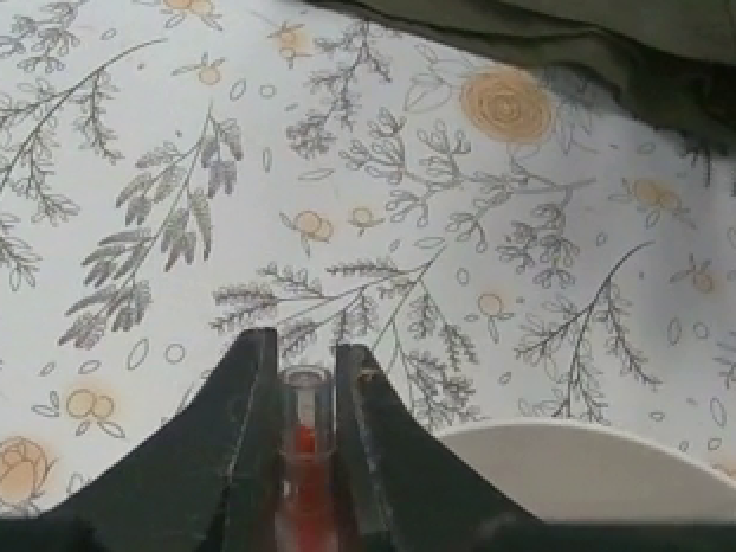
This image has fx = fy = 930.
the point at 519,214 distance from lens:
35.2 centimetres.
lens-to-point at 438,522 distance:
7.8 centimetres.
the point at 611,309 distance to camera:
33.9 centimetres.
the point at 718,287 camera depth:
35.7 centimetres.
farther from viewpoint the point at 394,510 vs the point at 474,202:
The point at 474,202.
measured distance the point at 718,287 to the point at 519,214:
8.0 centimetres.
camera depth of the point at 278,88:
35.3 centimetres.
